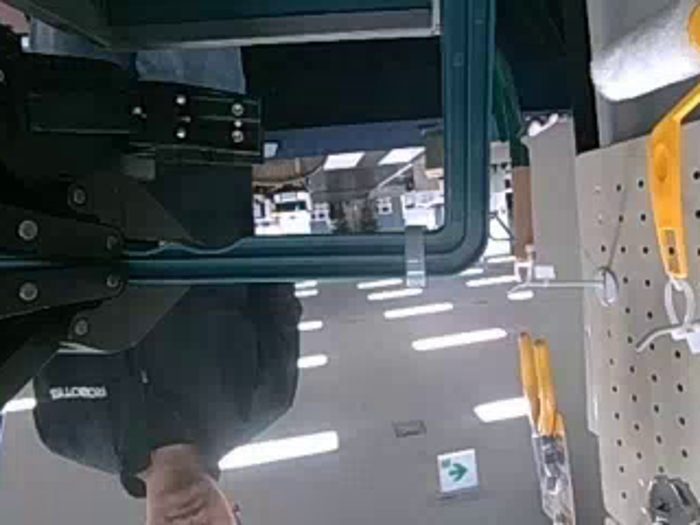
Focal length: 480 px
How much distance separates the camera from the point at (287, 438)?
3538 mm from the camera.
How much distance separates the camera from the point at (313, 497)?
3190 mm from the camera.
How much distance separates the camera from the point at (230, 386)?
1085 mm from the camera.
How much distance separates the camera from the point at (167, 427)?
1062 mm from the camera.
How much distance separates the camera from the point at (563, 440)?
433 mm from the camera.
How much distance separates the camera from the point at (642, 418)?
423 mm from the camera.
